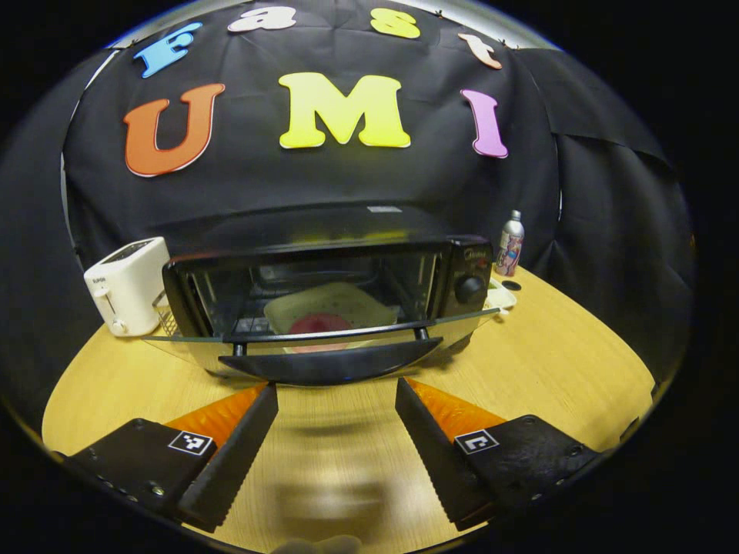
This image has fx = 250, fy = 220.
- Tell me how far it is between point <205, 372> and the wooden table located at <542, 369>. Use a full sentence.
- The wooden table located at <542, 369> lies at a distance from point <205, 372> of about 476 mm.
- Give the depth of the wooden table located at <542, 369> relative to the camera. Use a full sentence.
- The camera sees the wooden table located at <542, 369> at a depth of 270 mm.
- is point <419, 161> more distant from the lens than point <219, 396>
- yep
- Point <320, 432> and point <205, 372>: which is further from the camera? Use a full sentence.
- Of point <320, 432> and point <205, 372>, the one farther from the camera is point <205, 372>.
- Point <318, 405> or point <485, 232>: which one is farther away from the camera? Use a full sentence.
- As for point <318, 405> and point <485, 232>, the farther away is point <485, 232>.
